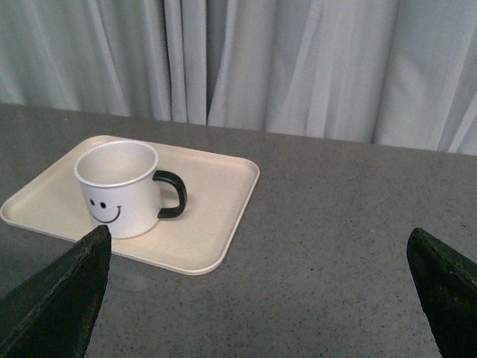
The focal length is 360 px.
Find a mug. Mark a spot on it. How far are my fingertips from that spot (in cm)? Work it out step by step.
Where the fingertips would meet: at (258, 237), depth ≈ 10.0 cm
Mug: at (117, 173), depth ≈ 45.4 cm
Forward = object depth - fingertip depth = 45.4 - 10.0 = 35.4 cm
Right of the fingertips ≈ -15.1 cm
Down from the fingertips ≈ -0.2 cm
Distance = sqrt(forward^2 + right^2 + down^2) = sqrt(35.4^2 + (-15.1)^2 + (-0.2)^2) = 38.5 cm
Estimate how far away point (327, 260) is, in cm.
39.8
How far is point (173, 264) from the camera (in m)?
0.39
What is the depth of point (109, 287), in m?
0.37
